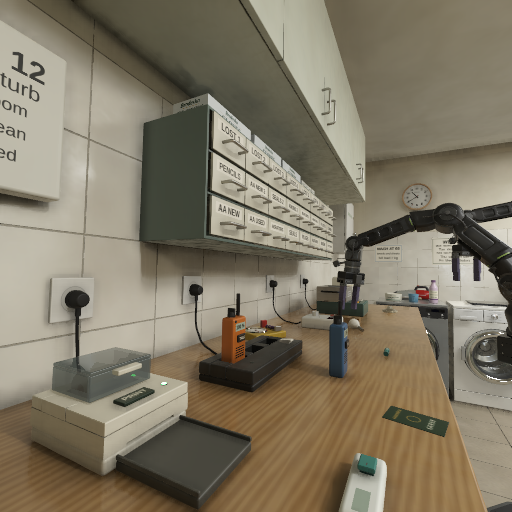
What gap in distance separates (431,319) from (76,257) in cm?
293.7

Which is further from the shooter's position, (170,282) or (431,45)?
(431,45)

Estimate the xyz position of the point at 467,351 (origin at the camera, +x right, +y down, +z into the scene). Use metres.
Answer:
(1.828, 0.825, 2.534)

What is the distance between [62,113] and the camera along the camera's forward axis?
52.8 cm

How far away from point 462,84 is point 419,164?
4.336ft

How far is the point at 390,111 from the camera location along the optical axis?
246.8cm

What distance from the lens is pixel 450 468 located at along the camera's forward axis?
352mm

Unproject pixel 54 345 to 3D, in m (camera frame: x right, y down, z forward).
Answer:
(-0.379, 0.168, 0.551)

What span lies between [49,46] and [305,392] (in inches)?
31.91

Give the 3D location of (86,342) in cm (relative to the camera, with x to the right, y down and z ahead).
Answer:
(-35.0, 17.9, 60.6)

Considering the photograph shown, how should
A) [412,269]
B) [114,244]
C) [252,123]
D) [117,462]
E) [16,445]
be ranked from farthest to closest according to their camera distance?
[412,269], [252,123], [114,244], [16,445], [117,462]

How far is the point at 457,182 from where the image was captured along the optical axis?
10.412 ft

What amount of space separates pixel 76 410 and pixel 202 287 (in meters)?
0.545

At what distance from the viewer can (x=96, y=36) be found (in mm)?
629

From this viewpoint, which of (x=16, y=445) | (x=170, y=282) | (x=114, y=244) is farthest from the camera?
(x=170, y=282)

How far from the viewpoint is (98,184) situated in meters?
0.631

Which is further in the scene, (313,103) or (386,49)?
(386,49)

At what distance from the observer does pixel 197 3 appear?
582 mm

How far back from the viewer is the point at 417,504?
29.6 cm

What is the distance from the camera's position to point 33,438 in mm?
387

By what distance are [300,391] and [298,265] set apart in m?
1.261

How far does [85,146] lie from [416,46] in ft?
6.647

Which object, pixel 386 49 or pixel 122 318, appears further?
pixel 386 49
